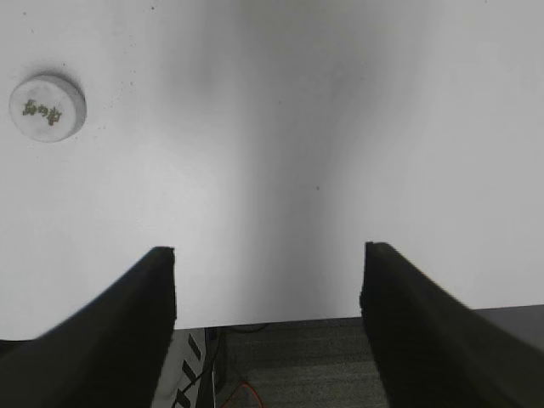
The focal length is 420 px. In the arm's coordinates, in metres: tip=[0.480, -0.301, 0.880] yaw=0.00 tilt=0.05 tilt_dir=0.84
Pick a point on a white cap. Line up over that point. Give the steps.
White cap: at (48, 108)
Where the gripper would land: (259, 162)
Gap right in the image ≈ -0.094 m
Gap up in the image ≈ 0.031 m
Image right, in the arm's axes = (cos(yaw), sin(yaw)) = (cos(0.00), sin(0.00)) = (1.000, 0.000)
Image up, in the arm's axes = (-sin(yaw), cos(yaw)) = (0.000, 1.000)
Move = gap right * image right + gap up * image up = -0.094 * (1.000, 0.000) + 0.031 * (0.000, 1.000) = (-0.094, 0.031) m
New position = tip + move = (0.480, -0.301) + (-0.094, 0.031) = (0.386, -0.270) m
Distance to move = sqrt((-0.094)^2 + 0.031^2) = 0.099 m
Lined up to begin with (within 0.02 m)? 0.099 >= 0.02, so no
